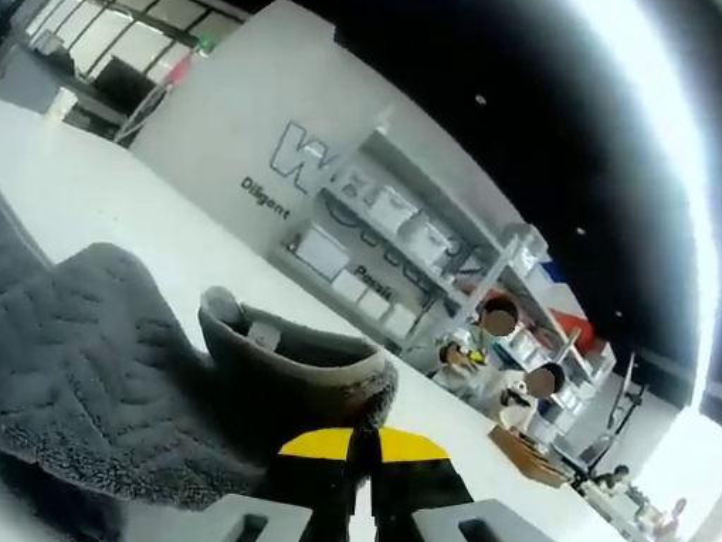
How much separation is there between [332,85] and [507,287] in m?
2.617

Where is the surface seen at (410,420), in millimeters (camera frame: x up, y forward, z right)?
(-277, 506, 94)

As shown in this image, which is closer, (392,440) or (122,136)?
(392,440)

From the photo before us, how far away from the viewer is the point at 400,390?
65.8 cm

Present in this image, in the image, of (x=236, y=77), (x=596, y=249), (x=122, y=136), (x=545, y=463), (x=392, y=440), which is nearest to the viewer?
(x=392, y=440)

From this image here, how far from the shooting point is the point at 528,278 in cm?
250.0

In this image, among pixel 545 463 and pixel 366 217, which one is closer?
pixel 545 463

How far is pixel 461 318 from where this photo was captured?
2.241 meters

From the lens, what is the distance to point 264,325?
163 mm

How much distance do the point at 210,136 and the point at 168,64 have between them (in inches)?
58.57

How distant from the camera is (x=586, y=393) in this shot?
319.2 cm

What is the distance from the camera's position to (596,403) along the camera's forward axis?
3671 millimetres

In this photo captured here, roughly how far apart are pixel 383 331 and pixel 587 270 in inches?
106.01

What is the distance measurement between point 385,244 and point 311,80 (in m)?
1.680

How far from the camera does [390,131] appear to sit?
8.450 feet

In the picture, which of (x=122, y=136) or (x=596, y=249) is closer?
(x=122, y=136)

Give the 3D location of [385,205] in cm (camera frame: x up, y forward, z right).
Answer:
(45.4, 203.9, 16.6)

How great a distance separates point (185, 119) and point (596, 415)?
22.590 feet

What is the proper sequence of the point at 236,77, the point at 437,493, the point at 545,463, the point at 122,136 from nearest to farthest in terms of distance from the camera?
the point at 437,493 < the point at 545,463 < the point at 122,136 < the point at 236,77

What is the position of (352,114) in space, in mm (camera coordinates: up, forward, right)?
(1423, 2470, -71)

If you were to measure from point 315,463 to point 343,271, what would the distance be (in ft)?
7.161

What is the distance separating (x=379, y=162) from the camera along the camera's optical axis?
2530 millimetres

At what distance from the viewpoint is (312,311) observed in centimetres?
78.4
